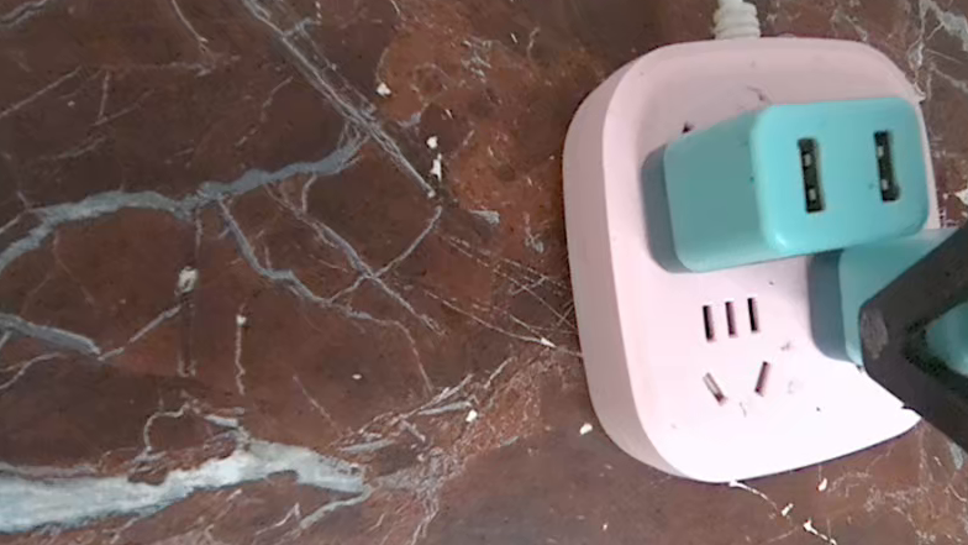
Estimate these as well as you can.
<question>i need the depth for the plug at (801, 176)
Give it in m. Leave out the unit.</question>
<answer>0.173</answer>
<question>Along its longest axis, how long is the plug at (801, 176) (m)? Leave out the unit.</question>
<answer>0.059</answer>
